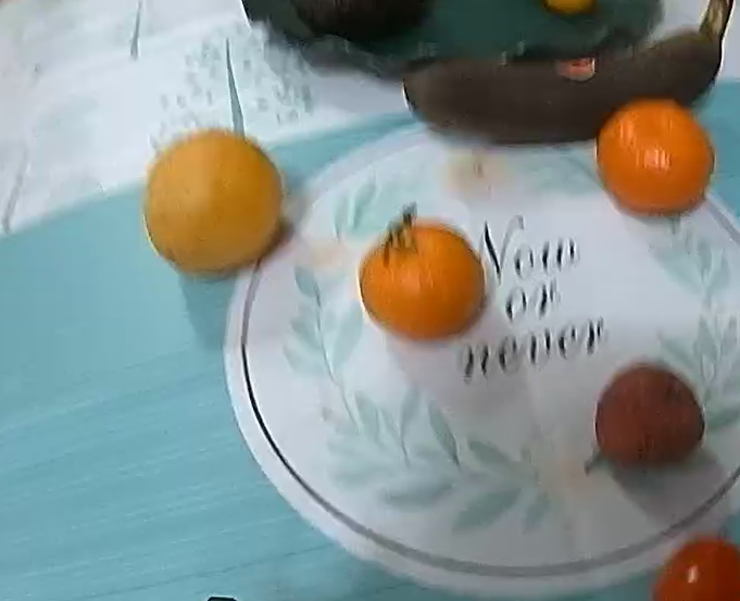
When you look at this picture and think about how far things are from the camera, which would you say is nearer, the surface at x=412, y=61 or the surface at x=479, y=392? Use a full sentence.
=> Comparing the surface at x=412, y=61 and the surface at x=479, y=392, the smaller distance from the camera belongs to the surface at x=479, y=392.
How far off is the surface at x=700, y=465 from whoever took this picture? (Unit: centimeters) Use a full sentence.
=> From the look of it, the surface at x=700, y=465 is 18.2 centimetres from the camera.
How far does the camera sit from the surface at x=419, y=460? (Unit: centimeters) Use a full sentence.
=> Relative to the camera, the surface at x=419, y=460 sits at a depth of 19.7 centimetres.
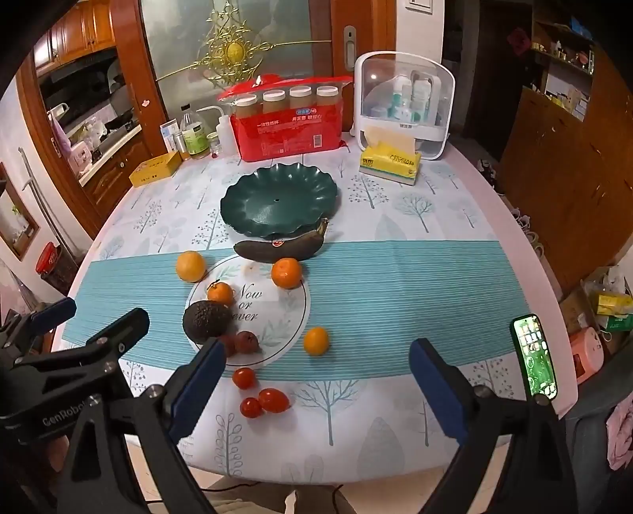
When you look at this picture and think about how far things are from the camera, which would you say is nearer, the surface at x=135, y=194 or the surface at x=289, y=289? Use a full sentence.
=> Comparing the surface at x=135, y=194 and the surface at x=289, y=289, the smaller distance from the camera belongs to the surface at x=289, y=289.
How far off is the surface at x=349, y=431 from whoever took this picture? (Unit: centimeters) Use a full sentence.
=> From the look of it, the surface at x=349, y=431 is 24.0 centimetres from the camera.
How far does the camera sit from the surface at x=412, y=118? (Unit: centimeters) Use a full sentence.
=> Relative to the camera, the surface at x=412, y=118 sits at a depth of 48.5 centimetres.
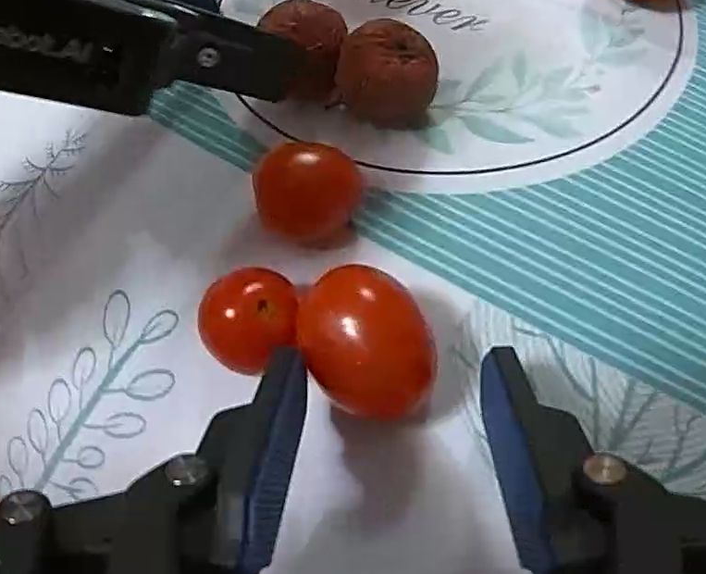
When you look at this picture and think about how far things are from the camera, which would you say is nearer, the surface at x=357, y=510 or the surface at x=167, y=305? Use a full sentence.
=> Comparing the surface at x=357, y=510 and the surface at x=167, y=305, the smaller distance from the camera belongs to the surface at x=357, y=510.
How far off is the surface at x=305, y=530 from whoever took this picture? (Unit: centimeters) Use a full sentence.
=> From the look of it, the surface at x=305, y=530 is 13.1 centimetres from the camera.
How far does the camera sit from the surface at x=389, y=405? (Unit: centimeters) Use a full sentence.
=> Relative to the camera, the surface at x=389, y=405 sits at a depth of 12.3 centimetres.
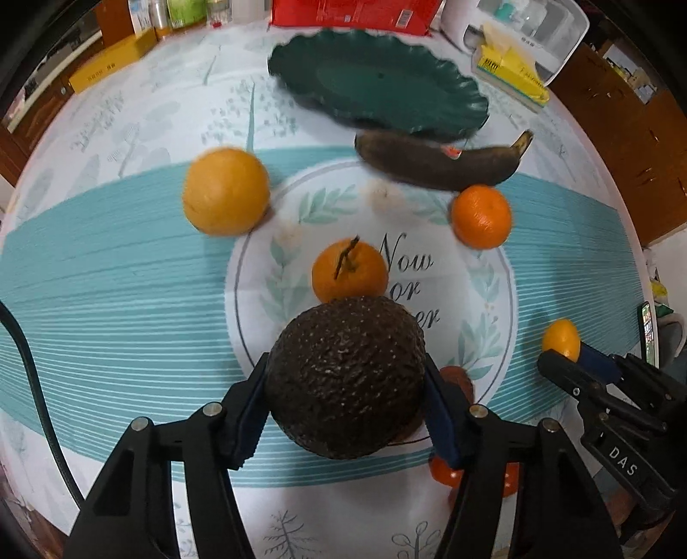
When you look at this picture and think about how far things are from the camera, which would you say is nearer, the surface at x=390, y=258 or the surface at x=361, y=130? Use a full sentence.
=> Comparing the surface at x=390, y=258 and the surface at x=361, y=130, the smaller distance from the camera belongs to the surface at x=390, y=258.
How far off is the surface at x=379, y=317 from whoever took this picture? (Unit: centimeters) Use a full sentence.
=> From the look of it, the surface at x=379, y=317 is 9.1 centimetres from the camera.
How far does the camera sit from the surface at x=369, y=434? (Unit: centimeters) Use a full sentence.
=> Relative to the camera, the surface at x=369, y=434 sits at a depth of 7.7 centimetres.
